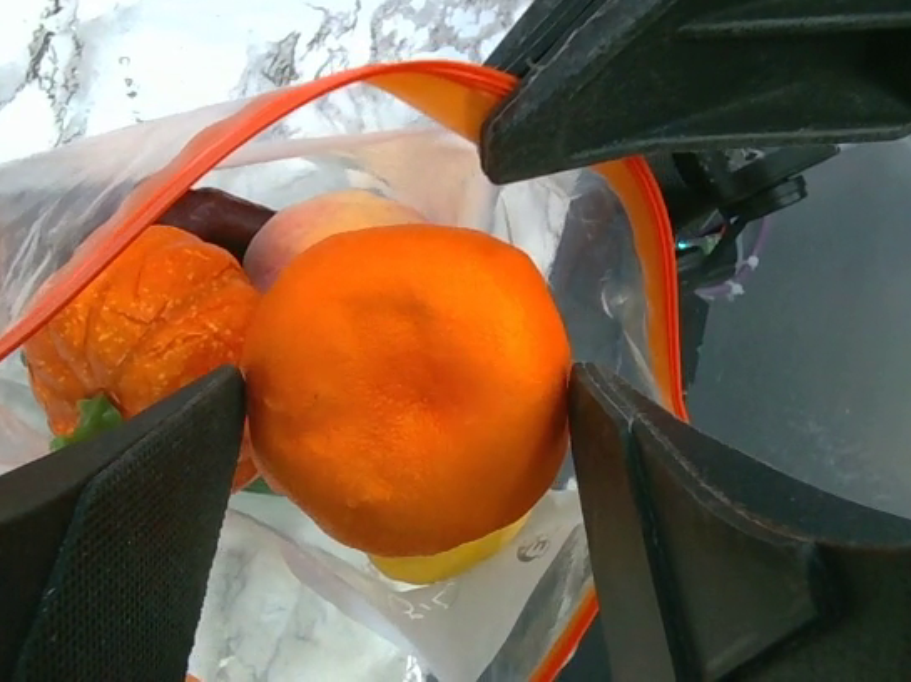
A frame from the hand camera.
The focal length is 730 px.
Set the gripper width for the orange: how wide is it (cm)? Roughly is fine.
6
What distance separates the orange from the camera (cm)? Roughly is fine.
13
